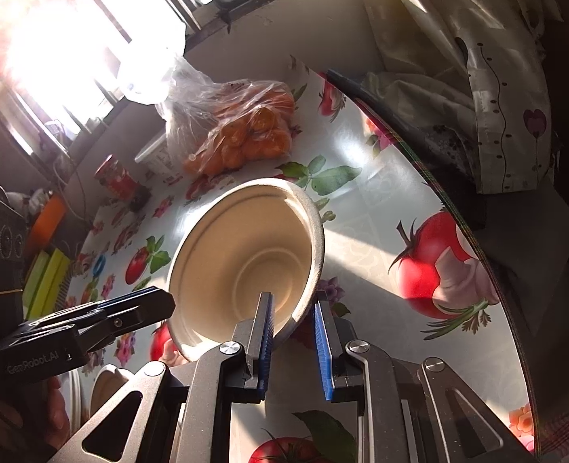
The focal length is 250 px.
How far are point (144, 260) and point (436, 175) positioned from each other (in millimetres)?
486

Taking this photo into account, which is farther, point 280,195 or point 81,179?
point 81,179

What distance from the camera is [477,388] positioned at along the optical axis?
0.079 metres

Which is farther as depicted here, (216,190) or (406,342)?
(216,190)

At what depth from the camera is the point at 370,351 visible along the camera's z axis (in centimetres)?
7.4

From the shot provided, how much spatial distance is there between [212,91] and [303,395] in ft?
1.233

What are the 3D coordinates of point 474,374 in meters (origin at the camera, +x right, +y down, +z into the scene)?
(0.099, 0.074, 0.085)

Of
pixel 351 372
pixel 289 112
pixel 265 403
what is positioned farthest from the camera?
pixel 289 112

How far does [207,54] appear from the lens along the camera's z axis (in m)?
0.419

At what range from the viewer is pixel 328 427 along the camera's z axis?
0.109 m

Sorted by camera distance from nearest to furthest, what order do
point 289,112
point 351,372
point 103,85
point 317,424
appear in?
point 351,372 → point 317,424 → point 289,112 → point 103,85

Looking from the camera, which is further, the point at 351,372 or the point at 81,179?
the point at 81,179

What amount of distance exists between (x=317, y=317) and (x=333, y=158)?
0.608 ft

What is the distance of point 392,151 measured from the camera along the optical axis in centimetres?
18.1

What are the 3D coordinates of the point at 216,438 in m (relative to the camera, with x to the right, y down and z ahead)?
(-0.017, 0.049, 0.043)

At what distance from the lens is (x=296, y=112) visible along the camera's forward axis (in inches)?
14.05

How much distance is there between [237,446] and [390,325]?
0.439ft

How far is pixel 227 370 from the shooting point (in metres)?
0.071

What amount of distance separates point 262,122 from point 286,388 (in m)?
0.279

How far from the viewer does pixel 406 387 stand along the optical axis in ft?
0.198

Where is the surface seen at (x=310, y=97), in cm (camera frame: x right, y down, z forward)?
(3.9, -20.7, 34.5)

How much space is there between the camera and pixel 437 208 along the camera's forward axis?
0.140m

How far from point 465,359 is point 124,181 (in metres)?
0.592
